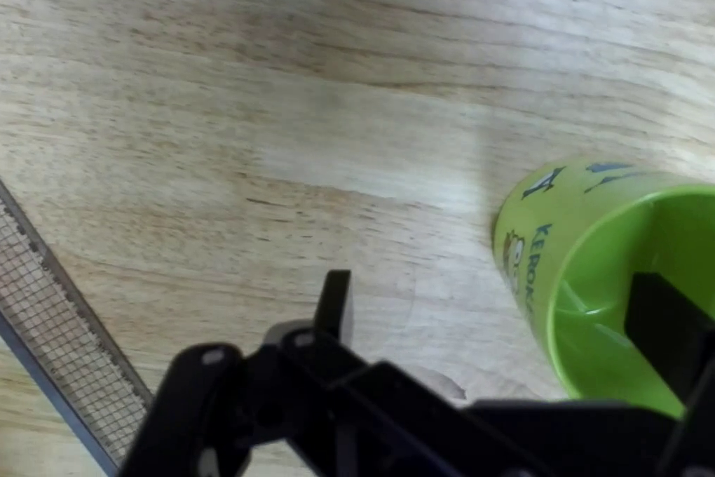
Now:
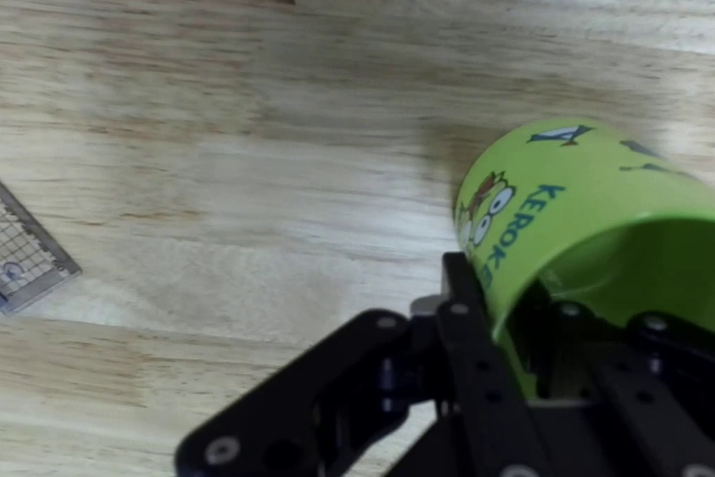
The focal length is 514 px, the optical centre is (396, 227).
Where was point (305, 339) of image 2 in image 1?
out of view
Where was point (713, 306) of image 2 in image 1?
moved
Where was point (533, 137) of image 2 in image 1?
moved
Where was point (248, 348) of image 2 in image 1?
out of view
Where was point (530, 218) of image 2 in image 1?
moved
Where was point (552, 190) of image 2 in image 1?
moved
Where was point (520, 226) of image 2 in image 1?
moved
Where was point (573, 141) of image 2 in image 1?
moved
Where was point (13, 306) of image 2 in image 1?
out of view
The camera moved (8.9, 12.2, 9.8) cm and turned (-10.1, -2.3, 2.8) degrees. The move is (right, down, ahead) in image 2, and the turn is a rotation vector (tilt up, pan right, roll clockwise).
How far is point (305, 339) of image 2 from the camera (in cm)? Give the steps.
Match in image 1: out of view, so can't triangulate
Depth ≈ 25.1 cm
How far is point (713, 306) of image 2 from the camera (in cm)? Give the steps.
Match in image 1: it moved, so can't triangulate
Depth ≈ 16.1 cm
